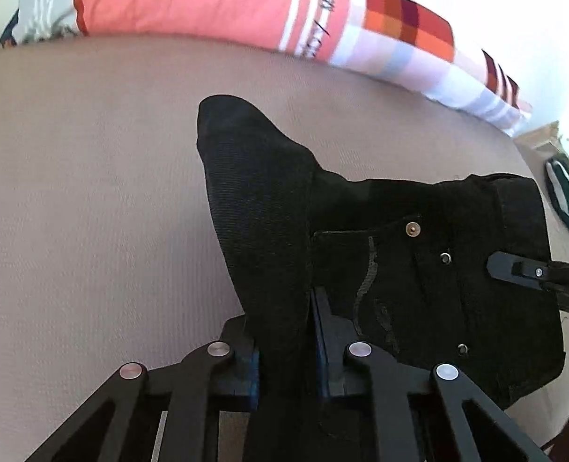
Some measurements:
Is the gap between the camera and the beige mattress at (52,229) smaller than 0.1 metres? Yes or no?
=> No.
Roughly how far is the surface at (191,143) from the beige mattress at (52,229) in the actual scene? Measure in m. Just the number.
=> 0.131
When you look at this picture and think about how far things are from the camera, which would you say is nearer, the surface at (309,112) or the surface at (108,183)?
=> surface at (108,183)
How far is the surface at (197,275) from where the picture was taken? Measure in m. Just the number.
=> 0.175
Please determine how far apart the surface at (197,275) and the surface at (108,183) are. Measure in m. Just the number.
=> 0.097
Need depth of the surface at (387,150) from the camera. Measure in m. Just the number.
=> 0.301
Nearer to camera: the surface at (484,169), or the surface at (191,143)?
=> surface at (191,143)
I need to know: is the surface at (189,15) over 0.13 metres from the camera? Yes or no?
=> Yes.
